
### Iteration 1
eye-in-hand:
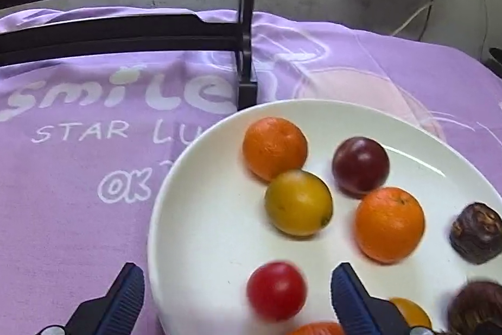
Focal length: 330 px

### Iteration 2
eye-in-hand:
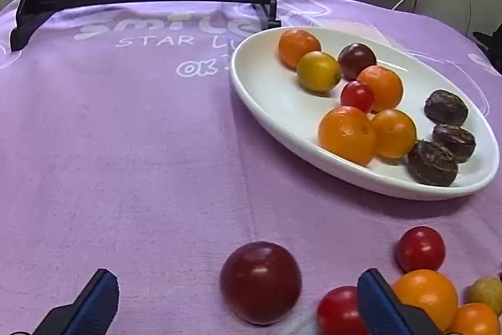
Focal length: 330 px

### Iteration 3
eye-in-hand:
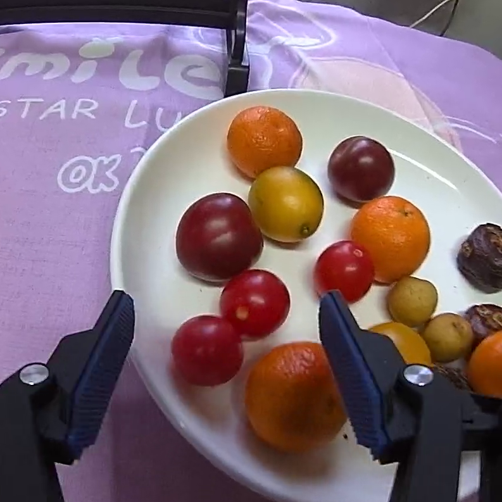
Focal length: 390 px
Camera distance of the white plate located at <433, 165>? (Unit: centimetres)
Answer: 25.0 centimeters
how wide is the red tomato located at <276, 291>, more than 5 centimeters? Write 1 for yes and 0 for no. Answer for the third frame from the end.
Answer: 0
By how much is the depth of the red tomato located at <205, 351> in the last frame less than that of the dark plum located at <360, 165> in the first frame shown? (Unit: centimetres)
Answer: 7.2 centimeters
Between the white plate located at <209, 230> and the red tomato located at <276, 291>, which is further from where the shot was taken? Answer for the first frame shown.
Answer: the white plate
